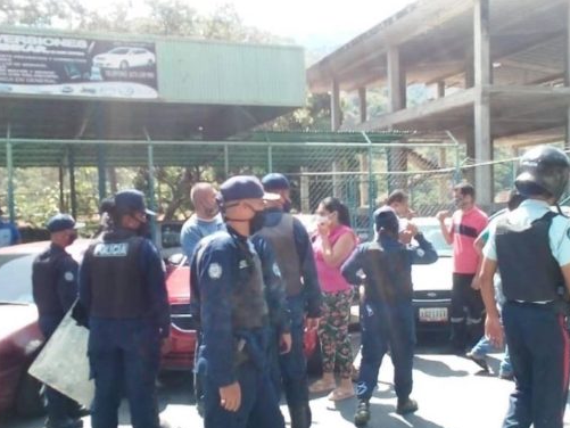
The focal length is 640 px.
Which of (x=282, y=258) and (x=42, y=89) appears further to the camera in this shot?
(x=42, y=89)

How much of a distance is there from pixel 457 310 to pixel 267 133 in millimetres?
8141

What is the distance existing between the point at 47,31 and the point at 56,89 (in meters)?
0.96

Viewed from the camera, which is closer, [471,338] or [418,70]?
[471,338]

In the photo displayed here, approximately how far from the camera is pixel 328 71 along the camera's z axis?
24.6 m

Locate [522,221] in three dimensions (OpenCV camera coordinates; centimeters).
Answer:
(126, 4, 337)

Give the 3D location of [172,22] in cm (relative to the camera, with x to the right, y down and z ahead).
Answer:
(-576, -980, 3309)

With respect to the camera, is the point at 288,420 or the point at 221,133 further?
the point at 221,133

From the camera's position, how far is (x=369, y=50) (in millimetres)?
22045

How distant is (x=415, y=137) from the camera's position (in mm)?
23526

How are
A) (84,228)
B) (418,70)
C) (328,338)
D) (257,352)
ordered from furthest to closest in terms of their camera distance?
(418,70)
(84,228)
(328,338)
(257,352)

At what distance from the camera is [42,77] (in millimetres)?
11030

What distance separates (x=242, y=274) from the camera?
3158 mm

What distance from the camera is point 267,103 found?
1243 centimetres

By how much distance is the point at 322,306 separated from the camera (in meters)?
4.88

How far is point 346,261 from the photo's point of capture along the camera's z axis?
16.7 feet

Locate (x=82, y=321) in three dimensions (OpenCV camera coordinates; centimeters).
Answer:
(-135, 72, 427)

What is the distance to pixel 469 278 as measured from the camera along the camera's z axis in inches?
251

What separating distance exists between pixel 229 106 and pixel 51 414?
29.5ft

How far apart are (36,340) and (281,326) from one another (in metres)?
2.54

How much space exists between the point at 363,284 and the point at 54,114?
10.8 m

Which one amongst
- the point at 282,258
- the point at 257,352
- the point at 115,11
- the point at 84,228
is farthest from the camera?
the point at 115,11

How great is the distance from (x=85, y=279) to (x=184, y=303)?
1.76 metres
